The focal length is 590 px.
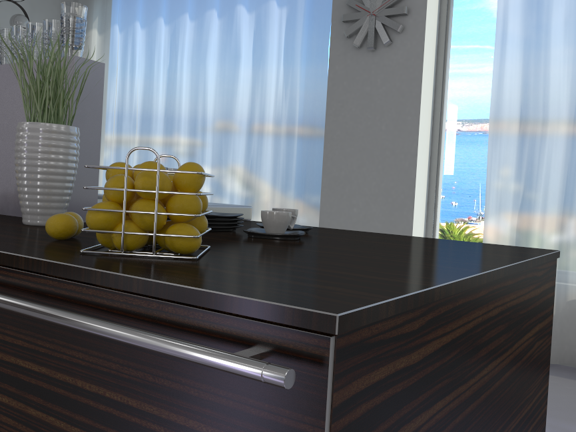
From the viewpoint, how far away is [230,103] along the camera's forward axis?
200 inches

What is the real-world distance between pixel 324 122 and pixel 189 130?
137 centimetres

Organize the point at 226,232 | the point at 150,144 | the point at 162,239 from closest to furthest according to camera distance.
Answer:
the point at 162,239, the point at 226,232, the point at 150,144

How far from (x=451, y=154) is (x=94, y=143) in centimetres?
308

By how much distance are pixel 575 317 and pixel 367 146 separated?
1.74 m

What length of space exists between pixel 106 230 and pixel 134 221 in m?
0.05

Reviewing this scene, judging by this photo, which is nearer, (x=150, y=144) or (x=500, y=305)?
(x=500, y=305)

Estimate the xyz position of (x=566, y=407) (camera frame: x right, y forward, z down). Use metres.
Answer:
(1.36, 2.91, 0.94)

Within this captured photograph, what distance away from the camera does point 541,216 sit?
369cm

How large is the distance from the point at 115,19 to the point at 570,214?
4.62 metres

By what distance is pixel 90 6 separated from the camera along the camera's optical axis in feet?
20.1

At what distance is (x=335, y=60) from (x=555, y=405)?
2734mm

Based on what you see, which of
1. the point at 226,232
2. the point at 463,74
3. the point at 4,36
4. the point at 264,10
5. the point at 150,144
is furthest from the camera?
the point at 150,144

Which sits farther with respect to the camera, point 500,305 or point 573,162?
point 573,162

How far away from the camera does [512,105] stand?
3.76 meters

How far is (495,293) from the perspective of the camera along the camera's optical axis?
3.62ft

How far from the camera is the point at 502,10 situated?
382 cm

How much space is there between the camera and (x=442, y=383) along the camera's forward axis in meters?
0.88

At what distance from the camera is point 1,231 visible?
4.04 ft

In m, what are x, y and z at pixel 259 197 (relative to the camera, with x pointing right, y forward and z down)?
(-0.24, 4.93, -0.16)

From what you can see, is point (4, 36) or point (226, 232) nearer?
point (226, 232)

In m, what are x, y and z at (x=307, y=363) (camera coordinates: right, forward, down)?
(0.02, 0.60, 0.15)

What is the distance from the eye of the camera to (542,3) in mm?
3678
